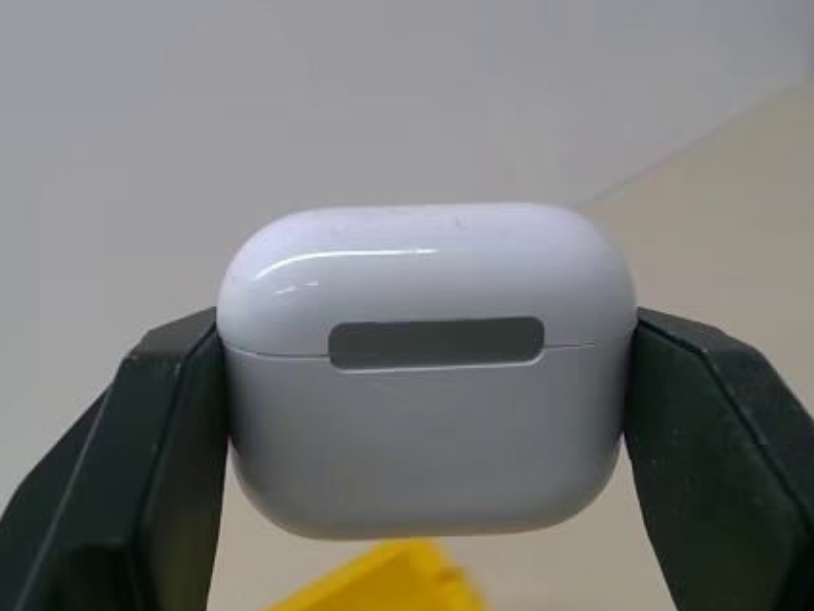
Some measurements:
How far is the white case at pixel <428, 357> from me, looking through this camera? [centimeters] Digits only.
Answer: 9
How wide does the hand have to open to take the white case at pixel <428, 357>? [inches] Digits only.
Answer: 2
